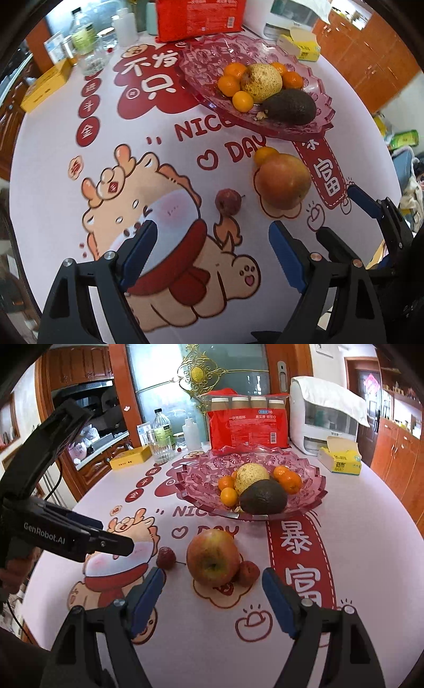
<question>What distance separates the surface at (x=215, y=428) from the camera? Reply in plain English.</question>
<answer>Looks like 45.7 cm.</answer>
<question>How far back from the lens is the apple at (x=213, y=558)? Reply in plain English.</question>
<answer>The depth is 16.7 cm.</answer>
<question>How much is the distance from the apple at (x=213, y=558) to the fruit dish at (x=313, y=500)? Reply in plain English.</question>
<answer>My estimate is 16.4 cm.</answer>
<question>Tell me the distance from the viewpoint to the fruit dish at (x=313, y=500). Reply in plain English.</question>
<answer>Approximately 20.0 cm.</answer>
